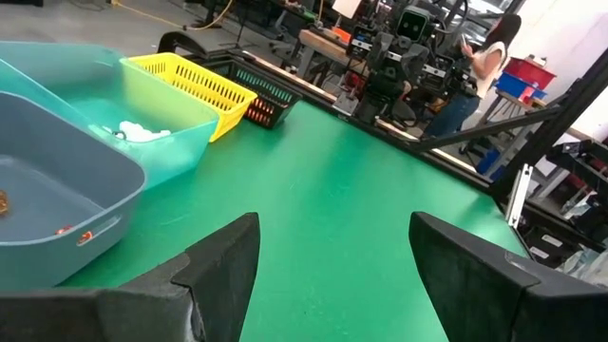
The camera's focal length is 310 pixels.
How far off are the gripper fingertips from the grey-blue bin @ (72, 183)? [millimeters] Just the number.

251

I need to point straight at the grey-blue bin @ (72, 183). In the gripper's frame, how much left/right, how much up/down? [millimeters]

206 left, then 39 down

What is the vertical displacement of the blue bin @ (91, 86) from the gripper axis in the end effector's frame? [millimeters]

28 up

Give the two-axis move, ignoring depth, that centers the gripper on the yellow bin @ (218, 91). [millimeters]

151 left, then 12 up

